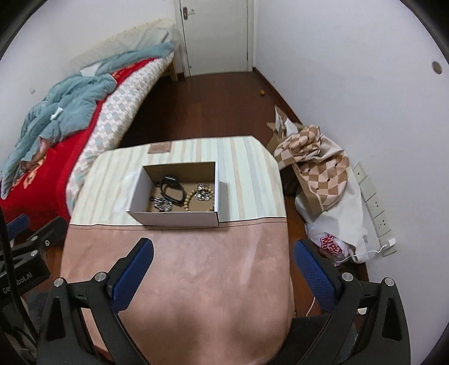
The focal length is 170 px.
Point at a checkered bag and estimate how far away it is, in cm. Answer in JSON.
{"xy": [320, 164], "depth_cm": 72.2}
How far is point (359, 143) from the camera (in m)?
0.601
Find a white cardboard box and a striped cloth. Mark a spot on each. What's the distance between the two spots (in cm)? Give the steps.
White cardboard box: pixel (189, 174), depth ≈ 39.7 cm
Striped cloth: pixel (248, 171), depth ≈ 43.6 cm
Offset in the image plane ≈ 14.4 cm
Depth offset = 43.6 - 39.7 = 3.9 cm
Straight-line distance = √(offset in the image plane² + depth offset²) = √(14.4² + 3.9²) = 14.9 cm
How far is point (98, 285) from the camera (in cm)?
5.6
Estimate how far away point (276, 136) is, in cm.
87.6
